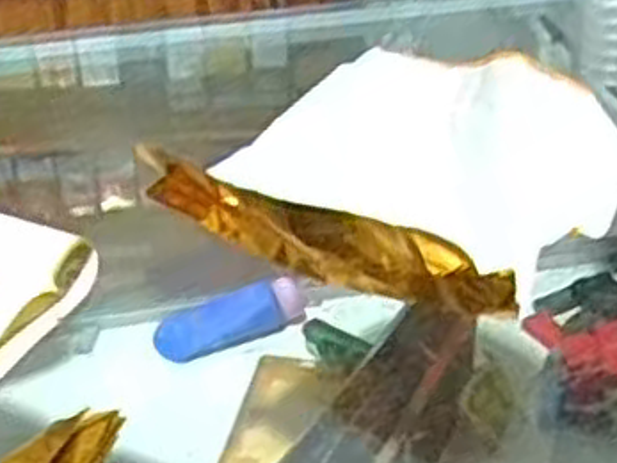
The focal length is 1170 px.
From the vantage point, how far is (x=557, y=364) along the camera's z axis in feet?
2.773

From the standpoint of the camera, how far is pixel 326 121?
25.20 inches

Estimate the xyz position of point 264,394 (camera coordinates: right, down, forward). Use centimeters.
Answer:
(-3.2, 11.5, 82.1)

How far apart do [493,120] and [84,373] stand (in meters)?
0.419

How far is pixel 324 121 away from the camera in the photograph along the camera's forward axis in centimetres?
64.1

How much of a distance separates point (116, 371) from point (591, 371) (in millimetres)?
349

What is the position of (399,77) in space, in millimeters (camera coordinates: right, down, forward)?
(48, -81, 639)

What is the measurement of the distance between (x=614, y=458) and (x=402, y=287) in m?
0.337

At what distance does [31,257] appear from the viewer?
534 mm

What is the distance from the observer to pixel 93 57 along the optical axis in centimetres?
157.8

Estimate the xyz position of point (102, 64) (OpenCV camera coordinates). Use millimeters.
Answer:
(-275, -219, 1580)

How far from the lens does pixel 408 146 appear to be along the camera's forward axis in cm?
60.8

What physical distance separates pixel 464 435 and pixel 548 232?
255 millimetres

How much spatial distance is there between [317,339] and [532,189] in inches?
13.28

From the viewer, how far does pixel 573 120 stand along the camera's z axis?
565 millimetres

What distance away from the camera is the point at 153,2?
1.797m

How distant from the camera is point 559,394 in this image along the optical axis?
32.16 inches
